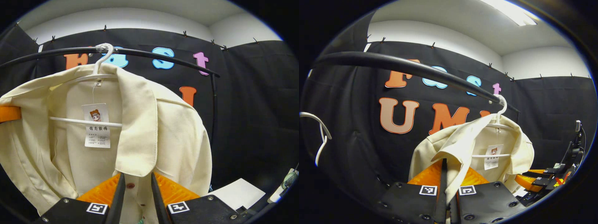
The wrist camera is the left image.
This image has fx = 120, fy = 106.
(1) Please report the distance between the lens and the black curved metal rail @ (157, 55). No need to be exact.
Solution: About 28 centimetres
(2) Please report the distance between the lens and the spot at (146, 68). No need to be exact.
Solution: About 90 centimetres
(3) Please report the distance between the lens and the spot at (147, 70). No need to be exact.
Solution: About 90 centimetres
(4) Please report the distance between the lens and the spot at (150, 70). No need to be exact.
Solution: About 91 centimetres
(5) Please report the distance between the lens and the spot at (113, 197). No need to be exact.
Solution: About 7 centimetres
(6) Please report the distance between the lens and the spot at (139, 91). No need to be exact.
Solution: About 16 centimetres
